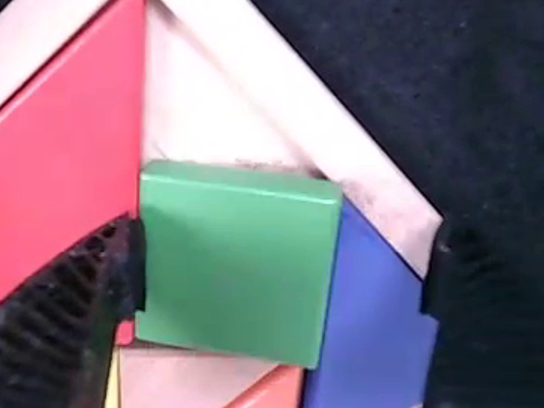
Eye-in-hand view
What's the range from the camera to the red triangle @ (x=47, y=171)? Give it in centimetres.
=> The depth is 12.7 cm.
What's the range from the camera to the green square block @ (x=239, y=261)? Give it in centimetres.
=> The depth is 12.7 cm.
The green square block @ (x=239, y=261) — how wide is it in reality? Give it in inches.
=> I'd say 1.4 in.
